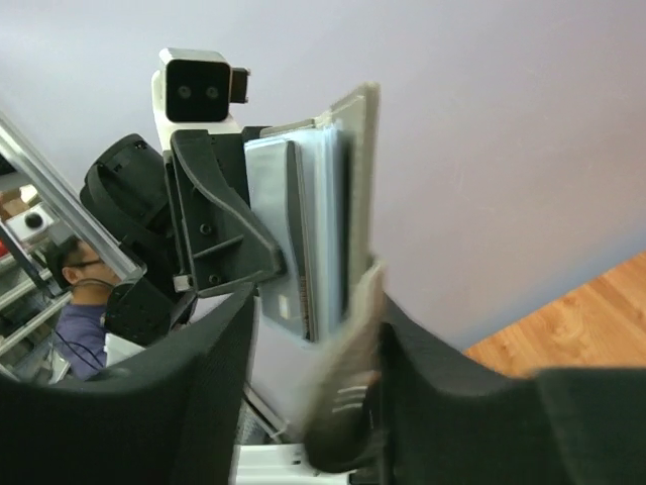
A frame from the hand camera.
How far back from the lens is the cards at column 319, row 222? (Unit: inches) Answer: Maybe 6.6 inches.
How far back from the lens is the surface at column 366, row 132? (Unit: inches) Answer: Maybe 5.7 inches.
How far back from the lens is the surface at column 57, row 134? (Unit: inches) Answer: Maybe 25.6 inches.
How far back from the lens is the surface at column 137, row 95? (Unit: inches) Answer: Maybe 24.7 inches.
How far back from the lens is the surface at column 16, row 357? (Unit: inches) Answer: Maybe 146.9 inches.
